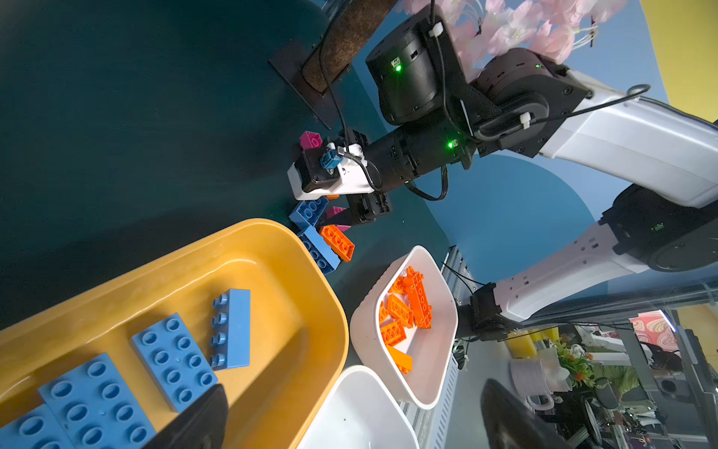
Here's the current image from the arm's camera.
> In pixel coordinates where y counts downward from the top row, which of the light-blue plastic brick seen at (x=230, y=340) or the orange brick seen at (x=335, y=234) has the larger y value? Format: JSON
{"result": "the light-blue plastic brick"}
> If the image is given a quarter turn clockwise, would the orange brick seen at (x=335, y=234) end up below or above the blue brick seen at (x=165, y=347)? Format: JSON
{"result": "below"}
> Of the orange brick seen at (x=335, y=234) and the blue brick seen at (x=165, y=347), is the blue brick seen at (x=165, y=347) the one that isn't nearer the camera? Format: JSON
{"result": "no"}
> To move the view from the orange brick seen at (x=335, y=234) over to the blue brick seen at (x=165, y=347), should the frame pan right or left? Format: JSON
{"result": "left"}
